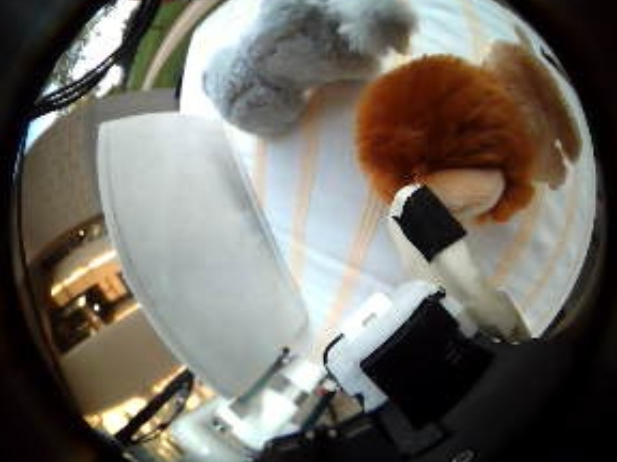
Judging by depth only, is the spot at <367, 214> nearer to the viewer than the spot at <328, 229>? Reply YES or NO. YES
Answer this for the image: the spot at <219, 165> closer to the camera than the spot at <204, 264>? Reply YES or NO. NO
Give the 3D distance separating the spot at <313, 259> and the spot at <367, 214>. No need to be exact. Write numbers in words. three inches
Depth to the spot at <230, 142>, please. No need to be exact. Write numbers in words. seven inches
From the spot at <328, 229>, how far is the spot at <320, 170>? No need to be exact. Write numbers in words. two inches
